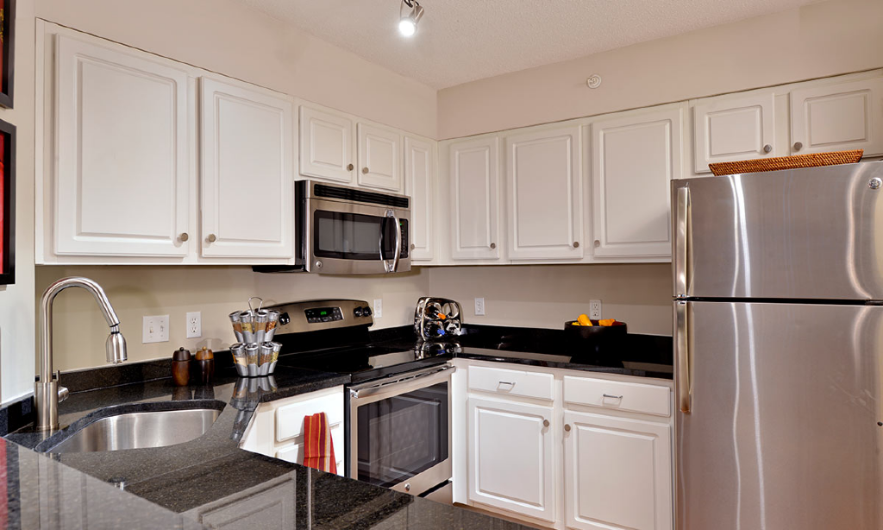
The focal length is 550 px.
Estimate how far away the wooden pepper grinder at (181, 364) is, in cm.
206.4
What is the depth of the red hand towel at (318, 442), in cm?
200.0
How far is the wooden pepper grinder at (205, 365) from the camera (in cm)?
211.7
